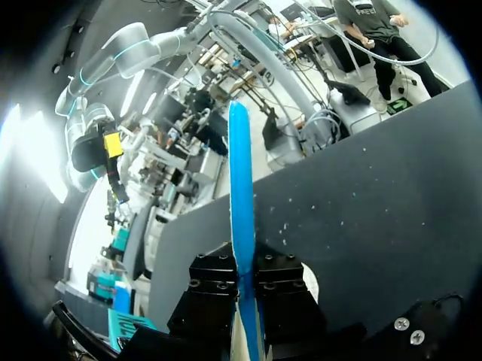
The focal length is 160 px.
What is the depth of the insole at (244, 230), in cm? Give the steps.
True size ≈ 1.3 cm
Edges: (231, 231), (254, 230)
Apparent size = sqrt((254 - 231)^2 + (231 - 230)^2) = 23 px
Depth = focal length * true size / apparent size = 160 * 1.3 / 23 = 9.0 cm
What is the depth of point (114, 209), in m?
1.012
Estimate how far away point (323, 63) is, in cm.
169.5
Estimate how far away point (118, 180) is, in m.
0.237
